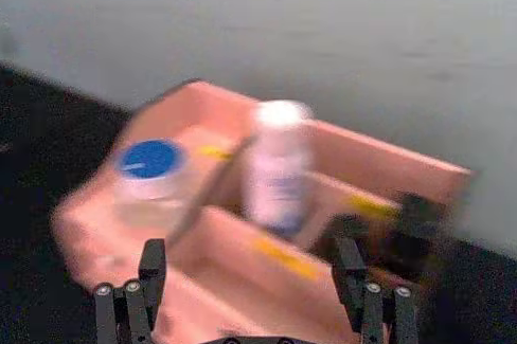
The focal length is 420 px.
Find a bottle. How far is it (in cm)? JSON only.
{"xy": [279, 161], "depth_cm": 28.4}
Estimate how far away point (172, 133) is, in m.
0.45
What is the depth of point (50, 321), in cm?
36.5
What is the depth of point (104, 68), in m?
0.66
